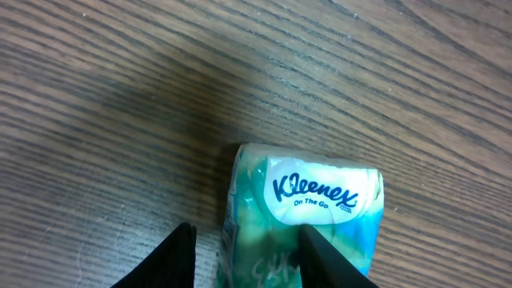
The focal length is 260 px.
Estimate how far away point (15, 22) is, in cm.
8.9
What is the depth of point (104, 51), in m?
0.094
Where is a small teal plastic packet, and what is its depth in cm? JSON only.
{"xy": [296, 187], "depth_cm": 8.5}
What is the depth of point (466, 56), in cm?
11.0
